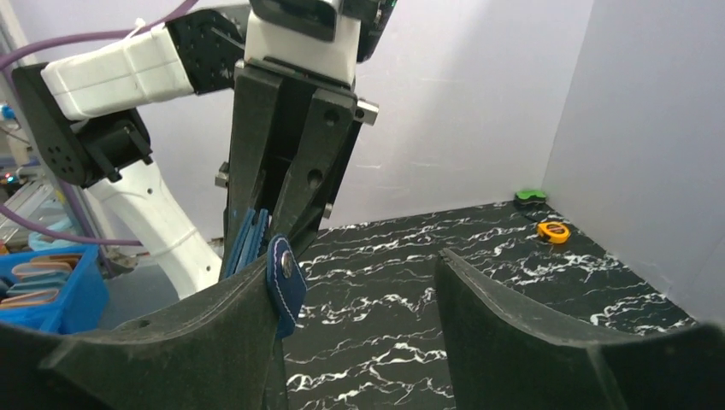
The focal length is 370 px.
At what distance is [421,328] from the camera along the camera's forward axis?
0.63 meters

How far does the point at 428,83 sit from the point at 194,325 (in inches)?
29.78

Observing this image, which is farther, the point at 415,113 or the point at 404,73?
the point at 415,113

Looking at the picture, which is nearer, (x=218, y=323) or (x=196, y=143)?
(x=218, y=323)

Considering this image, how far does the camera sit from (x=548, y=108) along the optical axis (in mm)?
860

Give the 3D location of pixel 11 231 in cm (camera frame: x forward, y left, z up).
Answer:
(70.7, 67.7, -4.5)

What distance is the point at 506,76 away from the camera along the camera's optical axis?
0.79 meters

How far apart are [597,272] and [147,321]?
851mm

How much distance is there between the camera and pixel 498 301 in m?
0.09

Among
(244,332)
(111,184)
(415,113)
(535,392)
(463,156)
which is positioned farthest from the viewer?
(463,156)

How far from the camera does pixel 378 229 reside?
87.2 centimetres

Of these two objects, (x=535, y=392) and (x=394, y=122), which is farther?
(x=394, y=122)

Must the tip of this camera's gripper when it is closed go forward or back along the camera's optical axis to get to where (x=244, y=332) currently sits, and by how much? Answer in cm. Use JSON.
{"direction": "back", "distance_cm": 5.1}

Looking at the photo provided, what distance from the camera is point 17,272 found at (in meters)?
0.59

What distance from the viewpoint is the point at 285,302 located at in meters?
0.13

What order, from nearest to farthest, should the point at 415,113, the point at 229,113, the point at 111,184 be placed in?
the point at 111,184, the point at 229,113, the point at 415,113

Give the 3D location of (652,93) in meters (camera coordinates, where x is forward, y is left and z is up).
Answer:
(0.665, -0.525, 0.209)

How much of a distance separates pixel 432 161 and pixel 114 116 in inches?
24.81

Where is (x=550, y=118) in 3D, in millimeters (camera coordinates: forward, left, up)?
(876, -445, 215)

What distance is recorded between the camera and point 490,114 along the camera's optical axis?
83.1 cm

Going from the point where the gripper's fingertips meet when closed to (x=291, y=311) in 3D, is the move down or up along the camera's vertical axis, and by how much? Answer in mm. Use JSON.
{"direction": "down", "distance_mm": 20}

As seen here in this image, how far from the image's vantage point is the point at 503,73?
78.4 cm

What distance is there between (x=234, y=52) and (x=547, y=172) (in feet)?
2.92

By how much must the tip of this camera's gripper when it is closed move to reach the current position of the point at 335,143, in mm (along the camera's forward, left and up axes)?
(42, 6, 51)

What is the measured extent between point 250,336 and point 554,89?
3.022 ft

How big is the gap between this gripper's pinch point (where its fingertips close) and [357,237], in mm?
695

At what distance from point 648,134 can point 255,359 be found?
2.703 feet
